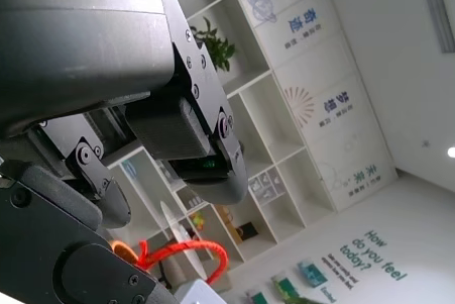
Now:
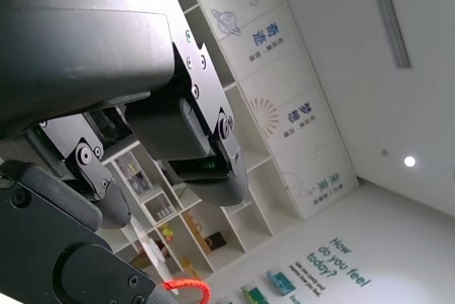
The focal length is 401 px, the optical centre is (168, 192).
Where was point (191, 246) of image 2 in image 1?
[221, 236]
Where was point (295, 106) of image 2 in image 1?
[331, 95]
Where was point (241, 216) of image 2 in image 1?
[273, 207]
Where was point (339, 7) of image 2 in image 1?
out of view
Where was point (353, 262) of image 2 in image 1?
[388, 255]
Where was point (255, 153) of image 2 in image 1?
[289, 142]
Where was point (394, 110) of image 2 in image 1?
[438, 98]
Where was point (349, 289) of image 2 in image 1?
[383, 282]
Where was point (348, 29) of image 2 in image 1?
[390, 14]
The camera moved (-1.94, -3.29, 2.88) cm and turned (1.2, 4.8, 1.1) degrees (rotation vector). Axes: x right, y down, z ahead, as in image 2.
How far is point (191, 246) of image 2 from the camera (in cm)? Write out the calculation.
In image 1: (221, 236)
Lens distortion: small
With the camera's turn undone = (221, 236) rotated by (-1.2, -4.8, -1.1) degrees = (188, 243)
Disparity in x = 188 - 191 = -3 px, too small to triangulate
Depth by eye: about 411.0 cm
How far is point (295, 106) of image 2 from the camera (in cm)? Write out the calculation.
In image 1: (331, 95)
Lens distortion: small
With the camera's turn undone = (331, 95) rotated by (-1.2, -4.8, -1.1) degrees = (291, 104)
Disparity in x = 291 - 295 = -4 px, too small to triangulate
Depth by eye: about 356.9 cm
